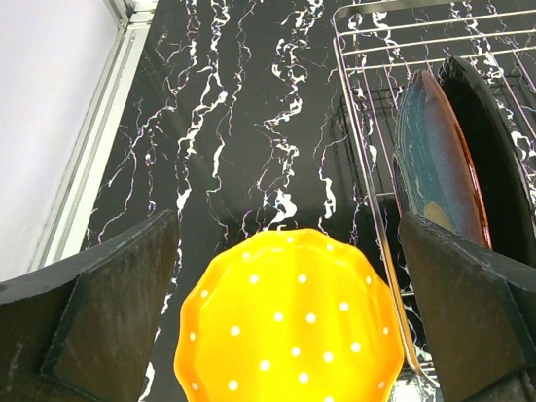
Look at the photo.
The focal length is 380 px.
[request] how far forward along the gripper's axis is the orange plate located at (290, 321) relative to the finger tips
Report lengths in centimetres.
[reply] Estimated 4.0 cm.
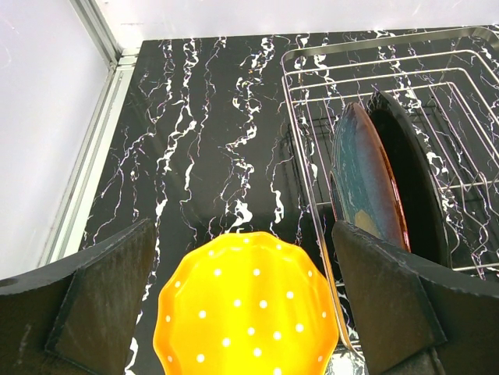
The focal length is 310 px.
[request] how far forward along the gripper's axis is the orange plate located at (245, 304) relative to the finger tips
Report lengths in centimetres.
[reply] Estimated 4.3 cm.
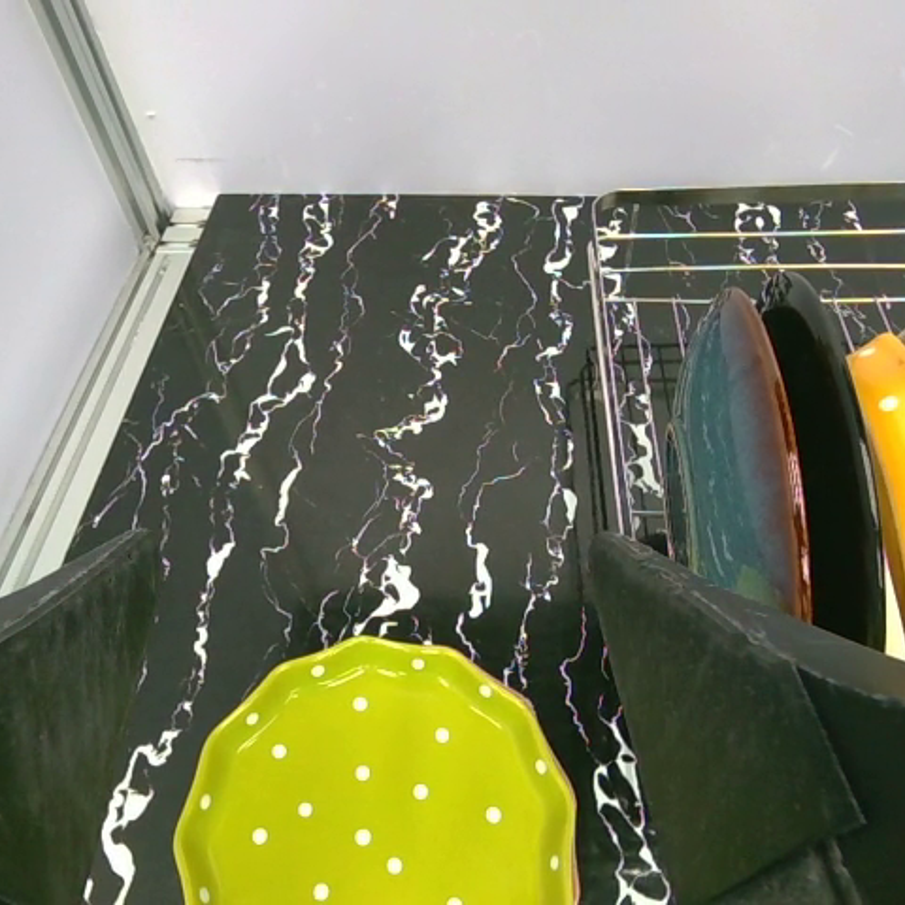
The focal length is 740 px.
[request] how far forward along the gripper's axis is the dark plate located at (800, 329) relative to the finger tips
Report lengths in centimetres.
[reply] Estimated 14.3 cm.
